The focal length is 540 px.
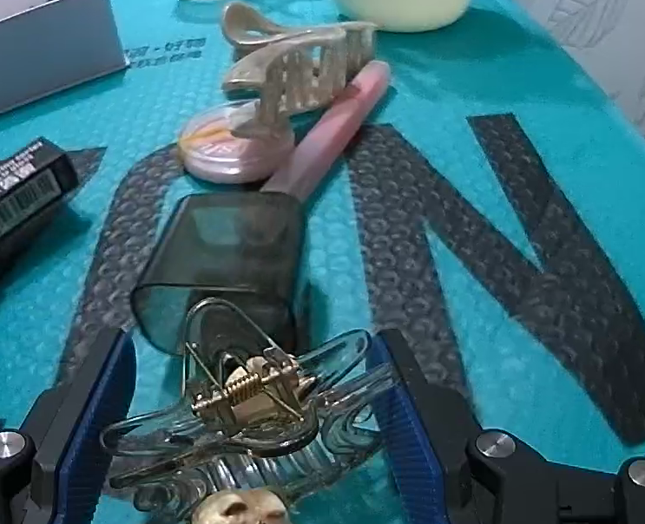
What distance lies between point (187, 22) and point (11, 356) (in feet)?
0.93

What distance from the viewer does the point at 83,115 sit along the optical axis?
267 mm

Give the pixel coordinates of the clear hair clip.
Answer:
(237, 422)

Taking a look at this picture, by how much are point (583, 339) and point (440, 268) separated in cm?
5.5

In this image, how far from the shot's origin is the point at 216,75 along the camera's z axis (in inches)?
11.25

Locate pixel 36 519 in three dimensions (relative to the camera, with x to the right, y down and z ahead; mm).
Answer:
(-40, 39, 64)

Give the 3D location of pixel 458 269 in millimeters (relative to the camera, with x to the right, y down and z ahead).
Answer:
(46, 3, 178)

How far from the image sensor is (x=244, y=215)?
0.511 feet

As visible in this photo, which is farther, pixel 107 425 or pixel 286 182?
pixel 286 182

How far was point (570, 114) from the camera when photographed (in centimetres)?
23.7

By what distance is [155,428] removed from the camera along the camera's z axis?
0.10m

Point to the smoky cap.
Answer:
(220,265)

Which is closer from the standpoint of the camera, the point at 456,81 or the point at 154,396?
the point at 154,396

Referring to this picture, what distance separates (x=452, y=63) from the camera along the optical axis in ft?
0.92

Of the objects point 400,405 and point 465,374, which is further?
point 465,374

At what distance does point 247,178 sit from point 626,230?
151 millimetres

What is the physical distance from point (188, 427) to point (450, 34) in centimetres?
29.2

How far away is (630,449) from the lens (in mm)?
121

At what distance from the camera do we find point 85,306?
0.17 meters
